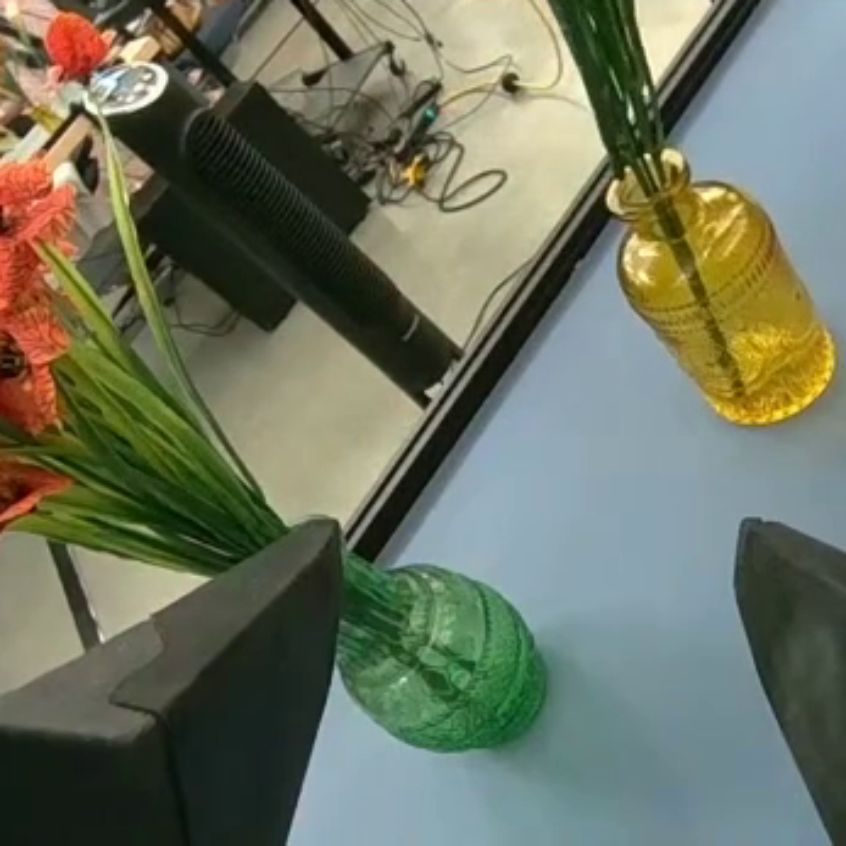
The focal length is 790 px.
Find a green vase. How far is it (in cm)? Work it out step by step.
Pixel: (444, 664)
Edge pixels: (430, 749), (452, 572)
Size in the image = √((452 − 430)² + (749 − 572)²) = 178 px
Physical size ≈ 6.9 cm
Distance from the camera = focal length × physical size / size in the image = 790 × 6.9 / 178 = 30.6 cm
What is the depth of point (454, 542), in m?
0.437
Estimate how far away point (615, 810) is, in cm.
30.5
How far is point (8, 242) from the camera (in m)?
0.165
